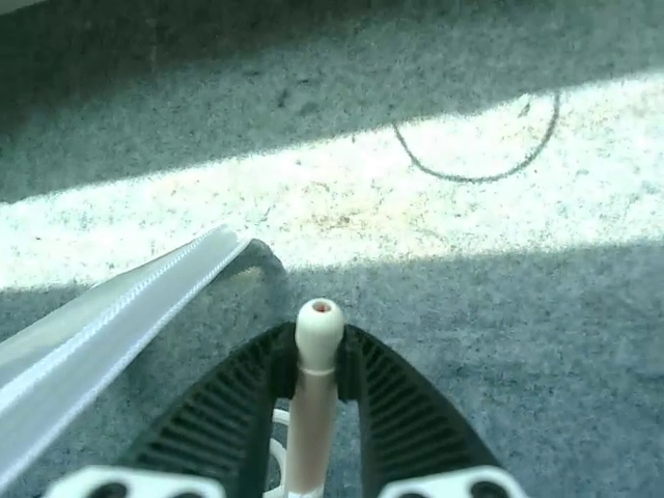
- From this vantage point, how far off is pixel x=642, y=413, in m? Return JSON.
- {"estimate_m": 0.225}
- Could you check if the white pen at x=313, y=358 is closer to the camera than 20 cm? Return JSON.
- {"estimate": true}
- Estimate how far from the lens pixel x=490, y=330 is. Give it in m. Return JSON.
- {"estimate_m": 0.251}
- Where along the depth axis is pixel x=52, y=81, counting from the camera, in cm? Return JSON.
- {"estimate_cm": 37.9}
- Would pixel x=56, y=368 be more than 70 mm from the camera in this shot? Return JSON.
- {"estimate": true}
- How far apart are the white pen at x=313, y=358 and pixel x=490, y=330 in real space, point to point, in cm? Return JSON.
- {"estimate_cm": 15.7}
